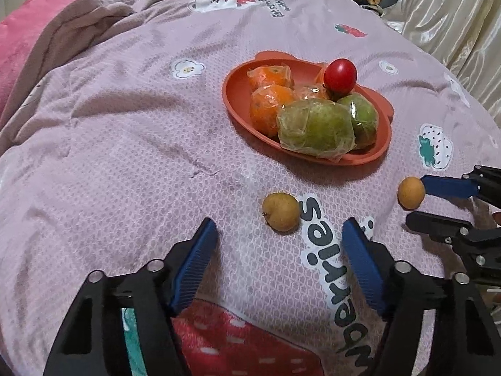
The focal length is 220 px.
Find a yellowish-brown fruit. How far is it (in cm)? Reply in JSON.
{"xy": [281, 211], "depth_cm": 13.0}
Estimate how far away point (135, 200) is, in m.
0.12
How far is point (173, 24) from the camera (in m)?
0.26
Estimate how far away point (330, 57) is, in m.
0.26
